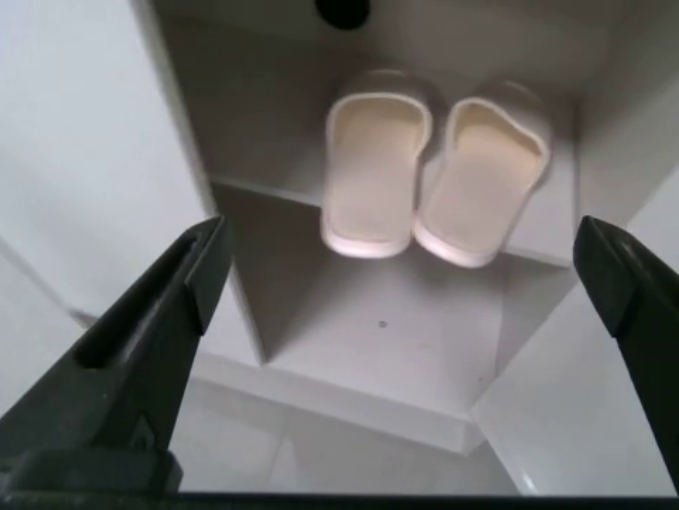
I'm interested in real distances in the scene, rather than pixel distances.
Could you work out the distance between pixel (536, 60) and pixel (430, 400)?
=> It comes to 0.384 m.
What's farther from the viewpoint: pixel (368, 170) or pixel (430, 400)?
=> Probably pixel (430, 400).
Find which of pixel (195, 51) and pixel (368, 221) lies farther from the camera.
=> Pixel (195, 51) is farther.
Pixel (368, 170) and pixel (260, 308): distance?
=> 0.269 m
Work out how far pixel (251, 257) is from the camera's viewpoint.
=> Somewhere near 0.637 m.
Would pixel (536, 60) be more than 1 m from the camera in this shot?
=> No
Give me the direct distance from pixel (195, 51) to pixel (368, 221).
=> Approximately 0.304 m.
